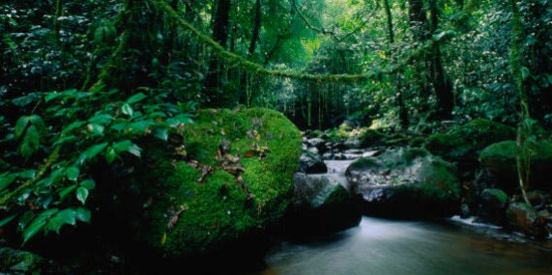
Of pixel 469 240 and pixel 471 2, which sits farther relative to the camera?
pixel 469 240

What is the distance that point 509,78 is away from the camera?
6074mm

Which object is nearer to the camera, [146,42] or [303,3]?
[146,42]

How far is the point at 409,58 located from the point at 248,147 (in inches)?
82.2

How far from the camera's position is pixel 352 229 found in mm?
5231

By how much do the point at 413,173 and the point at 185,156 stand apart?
14.5ft

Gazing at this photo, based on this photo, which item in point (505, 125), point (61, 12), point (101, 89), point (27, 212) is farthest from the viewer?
point (505, 125)

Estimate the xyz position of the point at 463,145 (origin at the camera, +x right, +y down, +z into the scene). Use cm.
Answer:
(390, 16, 675)

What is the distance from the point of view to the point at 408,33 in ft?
26.0

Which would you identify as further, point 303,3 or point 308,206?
point 303,3

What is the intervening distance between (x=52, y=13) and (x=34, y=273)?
382 cm

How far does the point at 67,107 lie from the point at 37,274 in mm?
1466

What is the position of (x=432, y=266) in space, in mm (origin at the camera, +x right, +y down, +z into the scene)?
(1814, 1502, 3754)

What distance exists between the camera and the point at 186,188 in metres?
3.08

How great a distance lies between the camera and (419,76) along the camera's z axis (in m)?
6.45

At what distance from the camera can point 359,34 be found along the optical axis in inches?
371

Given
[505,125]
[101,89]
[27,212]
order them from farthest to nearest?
[505,125] > [101,89] > [27,212]

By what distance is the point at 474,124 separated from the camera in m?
6.50

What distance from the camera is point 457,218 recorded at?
18.3 ft

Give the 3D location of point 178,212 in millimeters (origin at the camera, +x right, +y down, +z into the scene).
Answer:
(-890, 687, 2941)

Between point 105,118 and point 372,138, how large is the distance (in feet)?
32.8

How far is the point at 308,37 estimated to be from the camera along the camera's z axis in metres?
6.93

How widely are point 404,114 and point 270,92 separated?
790 centimetres
